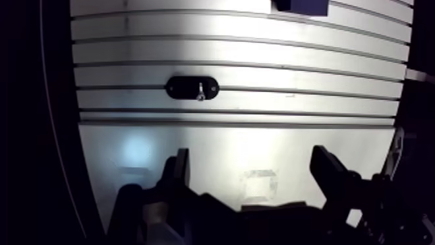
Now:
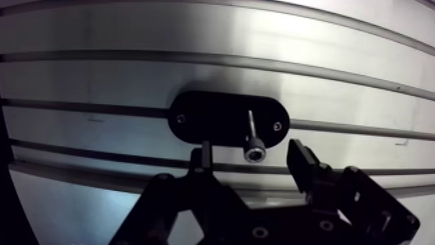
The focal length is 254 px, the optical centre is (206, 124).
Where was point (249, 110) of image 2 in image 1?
[200, 82]
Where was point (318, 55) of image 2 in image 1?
[230, 56]
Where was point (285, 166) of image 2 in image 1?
[222, 109]
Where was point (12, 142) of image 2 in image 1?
[80, 110]
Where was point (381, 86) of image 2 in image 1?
[270, 67]
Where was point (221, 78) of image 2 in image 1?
[188, 70]
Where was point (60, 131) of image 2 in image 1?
[111, 100]
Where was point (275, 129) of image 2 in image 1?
[212, 90]
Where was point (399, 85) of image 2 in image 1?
[282, 65]
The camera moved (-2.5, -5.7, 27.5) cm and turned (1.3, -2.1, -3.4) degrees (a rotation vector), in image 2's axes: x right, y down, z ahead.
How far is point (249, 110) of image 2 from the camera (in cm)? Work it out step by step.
Match in image 1: (200, 82)
Lens distortion: small
With the camera's turn undone = (200, 82) rotated by (-1.3, 2.1, 3.4) degrees = (212, 88)
Parallax in x = 212 - 249 = -37 px
Pixels from centre = 212 - 206 = 6 px
Depth = (focal length * move right - pixels from centre * move ahead) / parallax = (254 * (-2.5) - 6 * 27.5) / (-37) = (-635 - 165) / (-37) = -800 / (-37) = 21.6 cm
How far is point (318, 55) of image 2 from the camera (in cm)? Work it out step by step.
Match in image 1: (230, 56)
Lens distortion: too large to triangulate
Depth by eye ~ 19.6 cm
